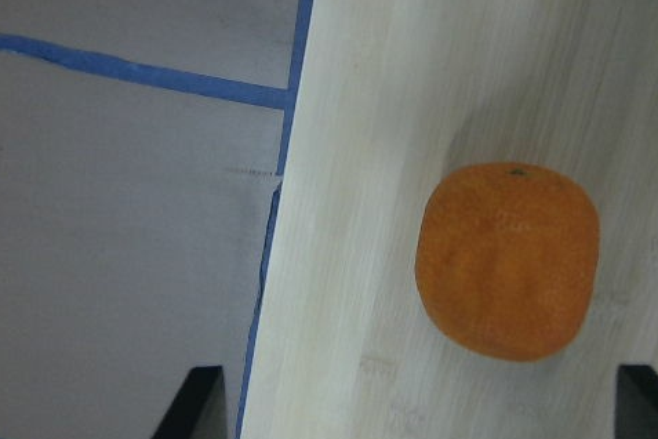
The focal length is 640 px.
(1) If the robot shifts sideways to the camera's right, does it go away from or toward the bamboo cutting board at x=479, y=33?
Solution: toward
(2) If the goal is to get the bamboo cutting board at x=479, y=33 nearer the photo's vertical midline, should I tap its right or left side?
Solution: right
